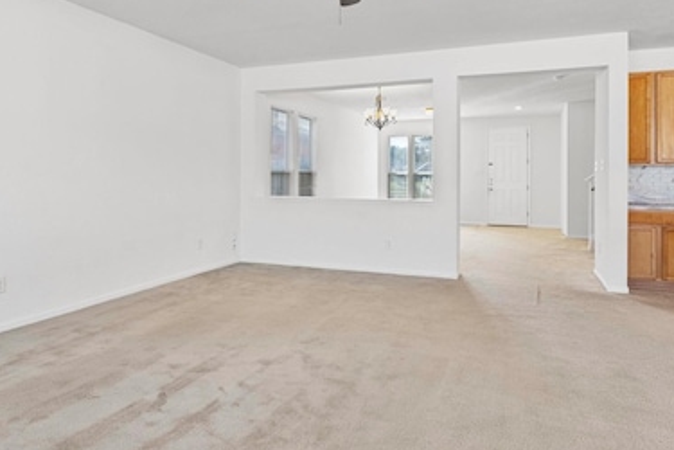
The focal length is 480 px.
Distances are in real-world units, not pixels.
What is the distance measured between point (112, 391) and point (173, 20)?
3333 mm

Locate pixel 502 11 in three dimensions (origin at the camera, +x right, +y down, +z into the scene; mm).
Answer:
(1443, -1881, 4087)

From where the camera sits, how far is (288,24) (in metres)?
4.45

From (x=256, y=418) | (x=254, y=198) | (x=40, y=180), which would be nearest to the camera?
(x=256, y=418)

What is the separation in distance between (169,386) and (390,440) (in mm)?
1274

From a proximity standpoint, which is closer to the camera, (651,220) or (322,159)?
(651,220)

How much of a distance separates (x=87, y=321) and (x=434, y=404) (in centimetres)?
281

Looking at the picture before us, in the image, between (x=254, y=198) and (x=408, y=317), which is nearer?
(x=408, y=317)

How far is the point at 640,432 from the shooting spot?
7.54 feet

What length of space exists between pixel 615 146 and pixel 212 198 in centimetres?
452

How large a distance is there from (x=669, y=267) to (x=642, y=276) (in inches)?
10.2

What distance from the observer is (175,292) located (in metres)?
4.78

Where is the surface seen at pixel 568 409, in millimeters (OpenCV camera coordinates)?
(1153, 907, 2506)

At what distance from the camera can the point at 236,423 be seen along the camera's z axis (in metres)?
2.33

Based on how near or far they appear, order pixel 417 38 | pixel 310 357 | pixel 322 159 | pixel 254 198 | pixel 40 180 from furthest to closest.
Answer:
pixel 322 159
pixel 254 198
pixel 417 38
pixel 40 180
pixel 310 357

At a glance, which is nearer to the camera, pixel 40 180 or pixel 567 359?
pixel 567 359

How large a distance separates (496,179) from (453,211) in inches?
242

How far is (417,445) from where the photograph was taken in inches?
85.4

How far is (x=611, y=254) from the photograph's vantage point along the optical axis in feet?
16.5

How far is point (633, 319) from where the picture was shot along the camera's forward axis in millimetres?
4066

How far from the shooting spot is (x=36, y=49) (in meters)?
3.66

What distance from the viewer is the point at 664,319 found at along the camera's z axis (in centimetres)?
407

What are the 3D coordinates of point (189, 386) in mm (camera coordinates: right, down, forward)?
(-826, 881, 2718)
